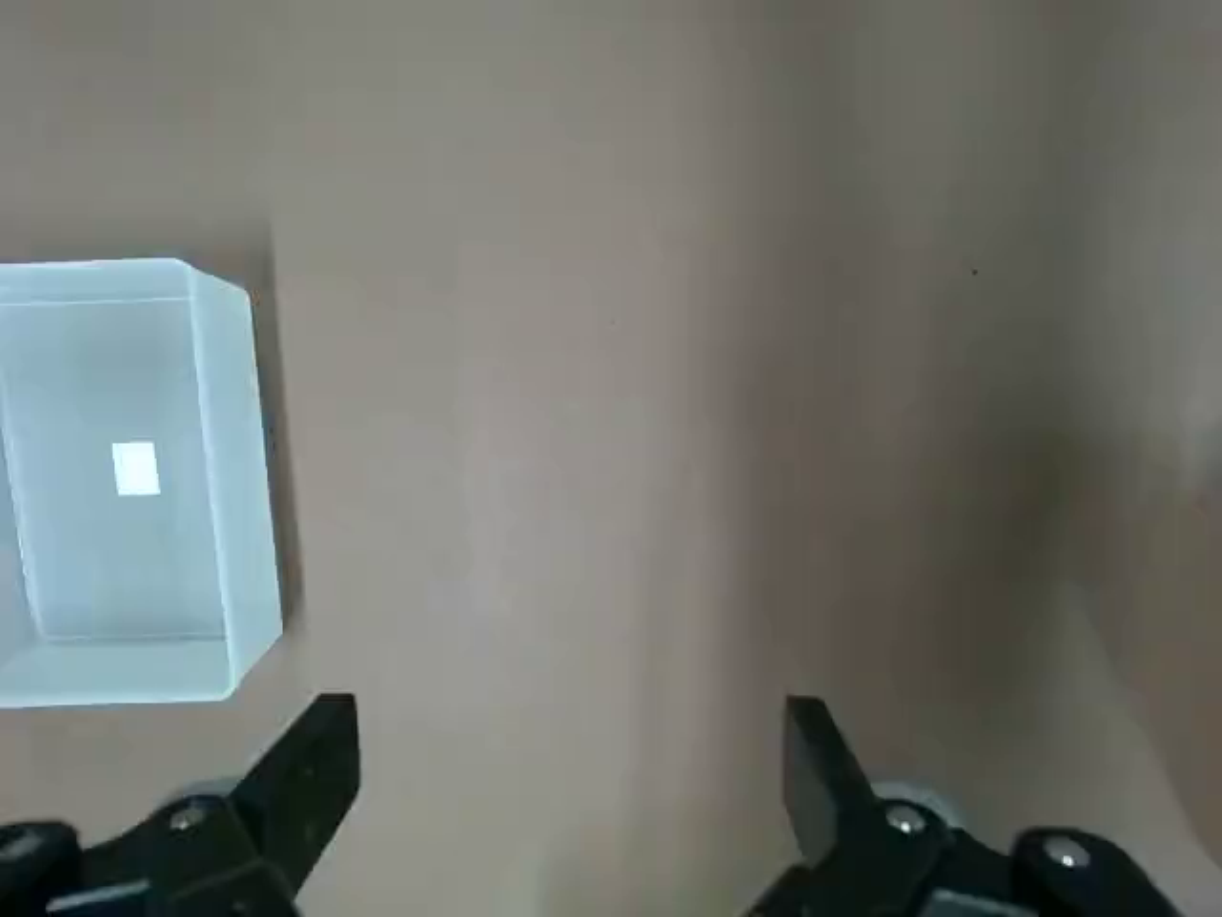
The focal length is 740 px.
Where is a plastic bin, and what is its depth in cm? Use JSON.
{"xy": [138, 549], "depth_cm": 63.6}
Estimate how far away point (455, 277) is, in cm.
60.4
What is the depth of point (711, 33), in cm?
57.8
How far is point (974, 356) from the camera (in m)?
0.610
